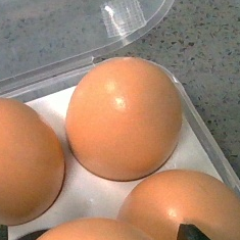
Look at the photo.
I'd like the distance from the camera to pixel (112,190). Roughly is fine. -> 6 inches.
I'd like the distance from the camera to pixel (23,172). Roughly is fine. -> 5 inches.
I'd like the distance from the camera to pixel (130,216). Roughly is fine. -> 5 inches.
